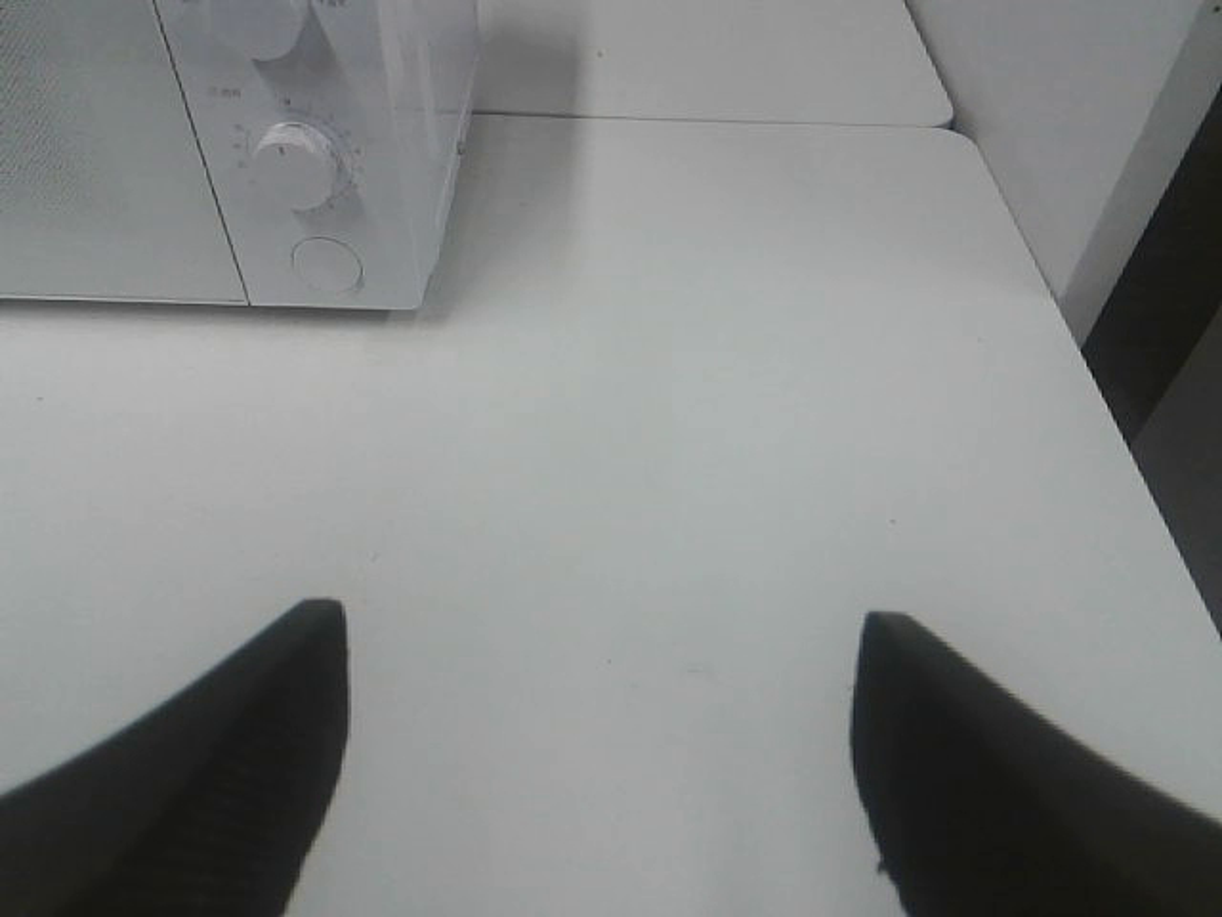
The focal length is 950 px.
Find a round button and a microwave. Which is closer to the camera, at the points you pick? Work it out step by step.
Round button: pixel (325, 262), depth: about 47.4 cm
Microwave: pixel (205, 151), depth: about 42.8 cm
Compare the depths: 42.8 < 47.4
Closer: microwave
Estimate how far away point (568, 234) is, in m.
0.57
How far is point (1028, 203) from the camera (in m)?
0.57
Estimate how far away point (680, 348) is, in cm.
50.0
